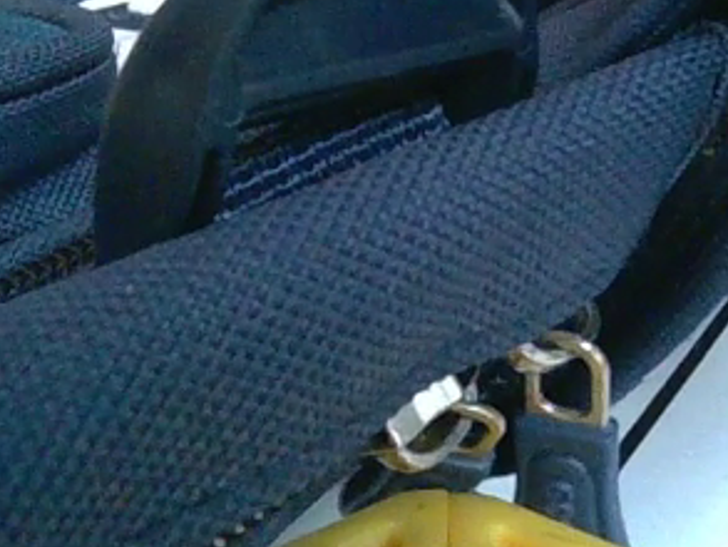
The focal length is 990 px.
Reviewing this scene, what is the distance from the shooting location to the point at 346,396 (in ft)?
0.210

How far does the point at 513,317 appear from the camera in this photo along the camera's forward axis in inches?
2.79

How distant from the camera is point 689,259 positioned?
7.9 centimetres

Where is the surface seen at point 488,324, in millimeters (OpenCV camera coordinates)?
(9, 4, 70)

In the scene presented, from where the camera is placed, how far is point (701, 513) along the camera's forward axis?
8.42 inches

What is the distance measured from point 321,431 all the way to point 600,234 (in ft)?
0.079

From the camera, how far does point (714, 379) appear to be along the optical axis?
0.789 feet

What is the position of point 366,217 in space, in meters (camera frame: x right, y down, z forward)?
(0.000, -0.004, 0.064)

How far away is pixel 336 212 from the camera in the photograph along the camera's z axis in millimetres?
64

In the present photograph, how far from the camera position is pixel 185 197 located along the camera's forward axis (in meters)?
0.076

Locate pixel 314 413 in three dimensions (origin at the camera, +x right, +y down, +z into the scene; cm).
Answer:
(-0.3, 0.9, 6.3)

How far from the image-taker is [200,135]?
7.4 cm

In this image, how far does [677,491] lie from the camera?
218 mm

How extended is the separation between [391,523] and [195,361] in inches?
1.35

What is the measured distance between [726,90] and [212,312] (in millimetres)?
42

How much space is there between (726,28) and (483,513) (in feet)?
0.148
